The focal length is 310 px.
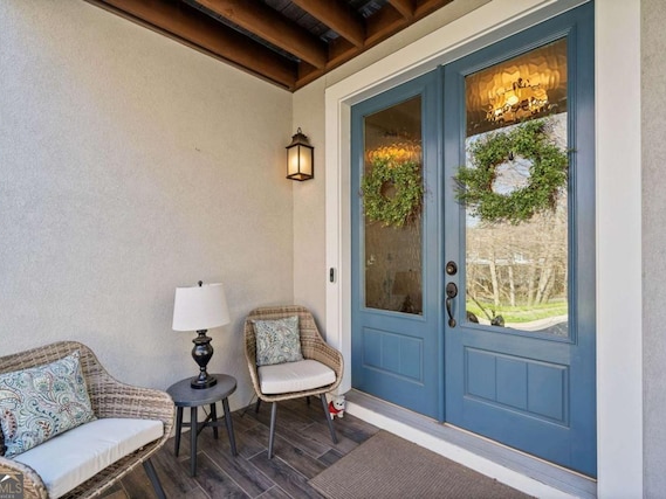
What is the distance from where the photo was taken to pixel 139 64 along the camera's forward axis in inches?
85.2

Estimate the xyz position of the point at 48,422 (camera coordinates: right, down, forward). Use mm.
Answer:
(-1309, 796, 1399)

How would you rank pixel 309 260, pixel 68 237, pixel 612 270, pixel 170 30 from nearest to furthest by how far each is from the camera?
pixel 612 270
pixel 68 237
pixel 170 30
pixel 309 260

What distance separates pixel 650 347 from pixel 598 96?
3.98ft

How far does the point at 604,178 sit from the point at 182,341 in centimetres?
277

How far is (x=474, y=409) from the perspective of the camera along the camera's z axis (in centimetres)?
211

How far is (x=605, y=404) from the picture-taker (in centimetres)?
156

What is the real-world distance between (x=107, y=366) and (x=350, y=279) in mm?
1869

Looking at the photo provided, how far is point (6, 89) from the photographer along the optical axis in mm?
1670

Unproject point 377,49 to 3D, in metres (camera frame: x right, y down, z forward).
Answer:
(0.35, -1.59, 2.51)

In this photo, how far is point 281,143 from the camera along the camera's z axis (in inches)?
120

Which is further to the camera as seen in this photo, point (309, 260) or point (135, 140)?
point (309, 260)

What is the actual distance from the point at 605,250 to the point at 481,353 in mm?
924

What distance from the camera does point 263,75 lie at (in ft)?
9.29

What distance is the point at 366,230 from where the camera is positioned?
274cm

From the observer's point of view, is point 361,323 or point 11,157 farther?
point 361,323

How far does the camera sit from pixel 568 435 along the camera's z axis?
5.80 ft

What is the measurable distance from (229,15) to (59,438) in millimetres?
2621

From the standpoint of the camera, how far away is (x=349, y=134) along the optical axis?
2.82 meters

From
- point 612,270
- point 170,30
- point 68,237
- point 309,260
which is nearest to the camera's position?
point 612,270

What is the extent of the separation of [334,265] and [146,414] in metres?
1.66

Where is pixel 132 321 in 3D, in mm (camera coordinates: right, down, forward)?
(-1362, 493, 2086)

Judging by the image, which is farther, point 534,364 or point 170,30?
point 170,30
